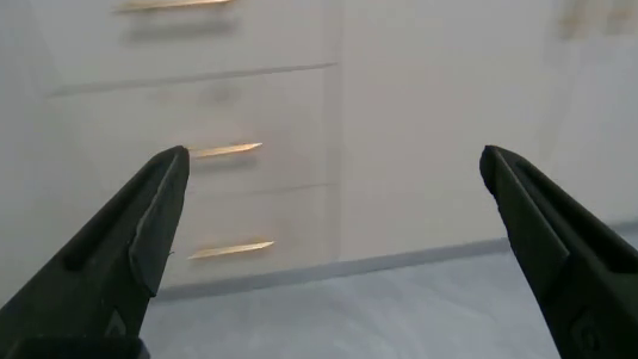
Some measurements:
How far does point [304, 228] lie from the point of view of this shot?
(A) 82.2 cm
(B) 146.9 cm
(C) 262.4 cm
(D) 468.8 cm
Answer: A
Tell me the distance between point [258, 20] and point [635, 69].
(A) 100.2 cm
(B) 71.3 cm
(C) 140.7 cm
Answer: B
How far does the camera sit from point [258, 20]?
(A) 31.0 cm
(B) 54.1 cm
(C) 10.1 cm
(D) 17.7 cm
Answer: B
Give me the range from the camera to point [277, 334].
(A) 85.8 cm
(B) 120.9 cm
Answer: A
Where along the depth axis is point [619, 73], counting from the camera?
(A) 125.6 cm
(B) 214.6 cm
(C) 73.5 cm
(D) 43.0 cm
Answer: C
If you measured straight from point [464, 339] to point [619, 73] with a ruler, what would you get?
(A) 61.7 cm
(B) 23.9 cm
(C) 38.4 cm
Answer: A
